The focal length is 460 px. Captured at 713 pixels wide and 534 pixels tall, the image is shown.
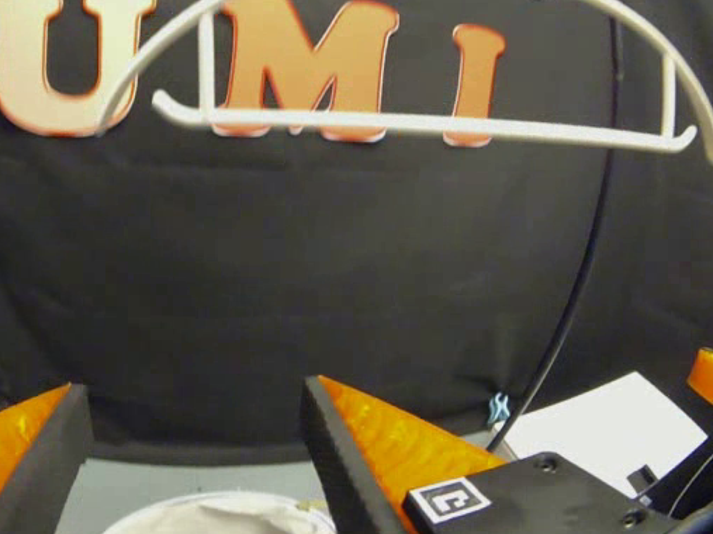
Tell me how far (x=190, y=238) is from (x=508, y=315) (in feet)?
3.389

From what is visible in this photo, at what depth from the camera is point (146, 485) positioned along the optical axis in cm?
117.9

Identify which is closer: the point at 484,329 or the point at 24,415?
the point at 24,415

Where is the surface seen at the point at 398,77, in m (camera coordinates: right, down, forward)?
(0.112, -0.432, 0.869)

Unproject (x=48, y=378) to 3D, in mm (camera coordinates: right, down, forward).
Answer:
(-759, 378, 951)

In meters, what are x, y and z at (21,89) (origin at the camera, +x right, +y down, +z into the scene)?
(-0.597, -0.363, 0.590)

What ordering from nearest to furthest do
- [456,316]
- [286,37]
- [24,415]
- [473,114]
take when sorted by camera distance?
[24,415], [286,37], [473,114], [456,316]

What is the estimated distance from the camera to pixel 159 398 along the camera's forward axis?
3.551ft

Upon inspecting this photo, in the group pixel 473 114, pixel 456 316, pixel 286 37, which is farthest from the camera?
pixel 456 316

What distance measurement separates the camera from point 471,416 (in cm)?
170.7

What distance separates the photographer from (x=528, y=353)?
1615mm

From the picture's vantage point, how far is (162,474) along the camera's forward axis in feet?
4.083

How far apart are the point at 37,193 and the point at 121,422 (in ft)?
2.604

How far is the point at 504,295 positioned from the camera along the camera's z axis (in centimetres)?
134.4

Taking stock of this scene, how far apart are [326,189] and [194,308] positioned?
415 millimetres

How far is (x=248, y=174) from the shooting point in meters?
0.833

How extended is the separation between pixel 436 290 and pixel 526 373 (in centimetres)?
82.9

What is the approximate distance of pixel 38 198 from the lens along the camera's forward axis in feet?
2.327

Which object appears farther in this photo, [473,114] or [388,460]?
[473,114]

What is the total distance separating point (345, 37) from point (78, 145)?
57.7cm

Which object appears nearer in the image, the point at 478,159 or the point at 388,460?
the point at 388,460

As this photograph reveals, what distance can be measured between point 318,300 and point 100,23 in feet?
2.694

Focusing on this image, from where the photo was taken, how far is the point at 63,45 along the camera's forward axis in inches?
23.21
